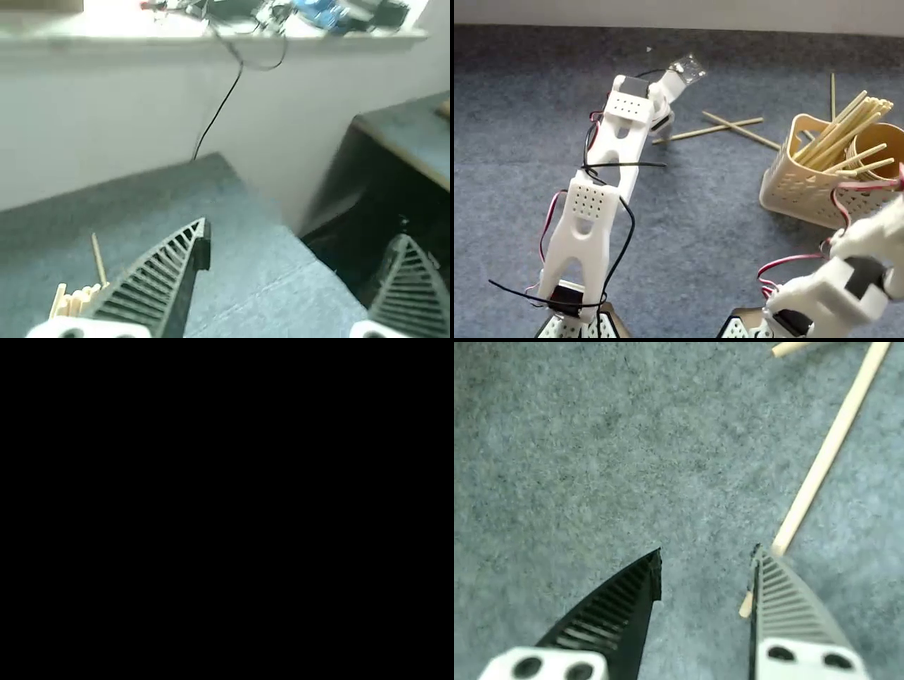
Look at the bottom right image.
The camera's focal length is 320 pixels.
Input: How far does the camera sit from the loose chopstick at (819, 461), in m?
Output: about 0.120 meters
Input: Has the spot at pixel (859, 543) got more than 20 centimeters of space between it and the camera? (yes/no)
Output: no
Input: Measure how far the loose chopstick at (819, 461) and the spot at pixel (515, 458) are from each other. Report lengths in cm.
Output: about 13.7 centimeters
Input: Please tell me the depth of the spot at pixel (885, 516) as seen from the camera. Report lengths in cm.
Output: about 11.9 centimeters
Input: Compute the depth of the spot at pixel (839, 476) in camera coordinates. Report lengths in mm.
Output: about 121 millimeters
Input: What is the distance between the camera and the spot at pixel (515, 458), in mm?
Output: about 154 millimeters
